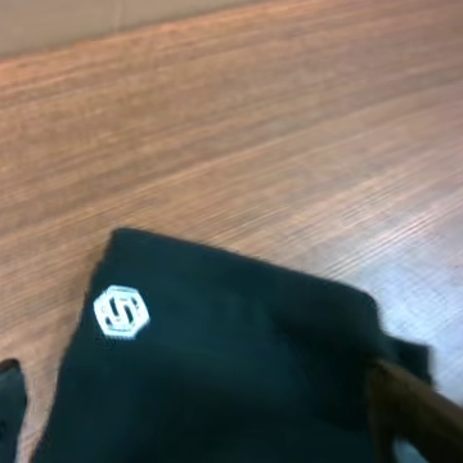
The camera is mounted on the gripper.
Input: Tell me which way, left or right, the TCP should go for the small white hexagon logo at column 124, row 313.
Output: Left.
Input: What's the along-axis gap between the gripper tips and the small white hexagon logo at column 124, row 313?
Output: Roughly 0.056 meters.
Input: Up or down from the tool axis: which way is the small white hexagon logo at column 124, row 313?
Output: Down.
